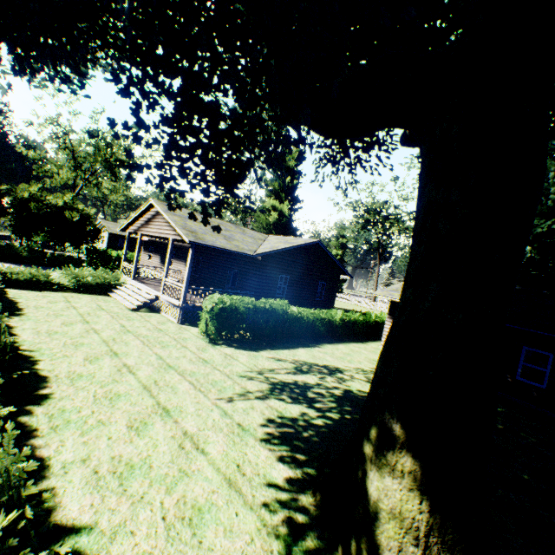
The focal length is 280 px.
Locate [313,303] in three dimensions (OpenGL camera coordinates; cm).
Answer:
(303, -216, -2339)

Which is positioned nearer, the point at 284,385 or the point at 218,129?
the point at 218,129

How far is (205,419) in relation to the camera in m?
6.86

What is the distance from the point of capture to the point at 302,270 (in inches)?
850

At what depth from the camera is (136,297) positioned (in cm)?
1681

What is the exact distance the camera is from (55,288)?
1752cm

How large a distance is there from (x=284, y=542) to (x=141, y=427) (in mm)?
3709

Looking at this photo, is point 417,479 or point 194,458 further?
point 194,458

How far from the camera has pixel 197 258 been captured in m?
24.0

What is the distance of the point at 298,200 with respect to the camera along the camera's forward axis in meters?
36.3

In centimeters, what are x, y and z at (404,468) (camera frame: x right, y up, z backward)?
(164, -247, -358)

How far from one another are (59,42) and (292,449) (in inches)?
333

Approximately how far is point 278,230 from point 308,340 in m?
20.7

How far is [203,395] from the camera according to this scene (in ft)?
26.1

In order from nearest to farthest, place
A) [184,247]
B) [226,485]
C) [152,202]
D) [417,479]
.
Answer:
[417,479], [226,485], [152,202], [184,247]

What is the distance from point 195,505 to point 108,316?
11.9 m

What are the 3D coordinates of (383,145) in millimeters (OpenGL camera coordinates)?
(4172, 5194, -10898)

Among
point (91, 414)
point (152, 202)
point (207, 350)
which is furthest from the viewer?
point (152, 202)

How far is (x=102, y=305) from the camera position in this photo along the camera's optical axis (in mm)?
15633

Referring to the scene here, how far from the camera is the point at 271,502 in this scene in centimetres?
482

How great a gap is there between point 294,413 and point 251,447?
2.14 metres

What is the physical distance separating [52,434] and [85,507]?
205 centimetres

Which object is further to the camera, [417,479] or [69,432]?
[69,432]
